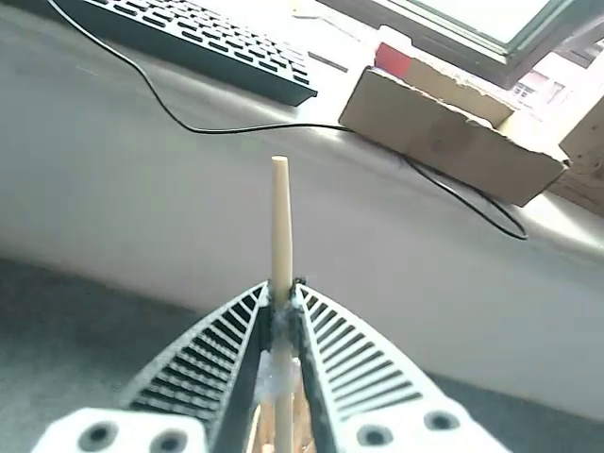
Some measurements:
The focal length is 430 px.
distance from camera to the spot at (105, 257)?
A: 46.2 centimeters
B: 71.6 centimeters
A
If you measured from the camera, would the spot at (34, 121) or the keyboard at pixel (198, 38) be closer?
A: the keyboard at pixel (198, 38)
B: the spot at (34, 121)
A
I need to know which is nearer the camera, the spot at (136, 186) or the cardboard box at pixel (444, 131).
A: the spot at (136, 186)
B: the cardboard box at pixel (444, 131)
B
